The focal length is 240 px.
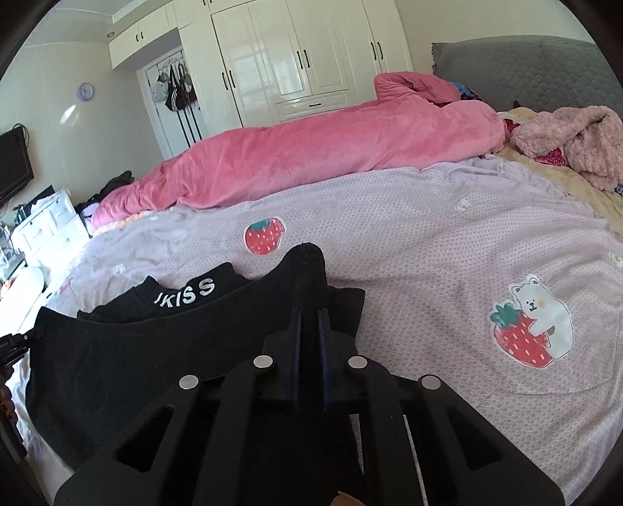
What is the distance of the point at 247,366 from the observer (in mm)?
72

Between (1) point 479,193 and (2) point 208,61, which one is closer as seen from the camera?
(1) point 479,193

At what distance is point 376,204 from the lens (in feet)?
1.02

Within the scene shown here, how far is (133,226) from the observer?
1.652 ft

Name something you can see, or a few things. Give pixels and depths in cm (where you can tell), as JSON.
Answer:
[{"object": "collar lettering", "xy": [185, 297], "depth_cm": 24.1}, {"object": "white wardrobe", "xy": [304, 59], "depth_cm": 183.8}, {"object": "grey headboard", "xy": [526, 66]}, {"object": "pink duvet", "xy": [311, 155], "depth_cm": 37.3}, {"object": "fluffy pink garment", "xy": [576, 135]}]

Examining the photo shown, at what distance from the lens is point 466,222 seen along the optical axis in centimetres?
24.3

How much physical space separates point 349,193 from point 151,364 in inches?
13.19

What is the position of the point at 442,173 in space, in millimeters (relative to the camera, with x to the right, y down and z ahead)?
(236, -147, 360)

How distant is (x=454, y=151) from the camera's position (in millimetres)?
375

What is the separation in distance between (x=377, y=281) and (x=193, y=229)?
337mm

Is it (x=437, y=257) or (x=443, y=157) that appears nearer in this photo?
(x=437, y=257)

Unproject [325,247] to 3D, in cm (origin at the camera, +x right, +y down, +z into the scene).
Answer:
(1.8, -1.0, 26.8)

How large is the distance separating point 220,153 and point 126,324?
1.272 feet

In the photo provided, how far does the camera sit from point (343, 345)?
0.284 ft

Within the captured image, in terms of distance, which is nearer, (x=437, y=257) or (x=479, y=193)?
(x=437, y=257)

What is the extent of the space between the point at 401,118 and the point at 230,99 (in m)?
2.39

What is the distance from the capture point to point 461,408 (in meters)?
0.05

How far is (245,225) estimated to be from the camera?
0.35 metres
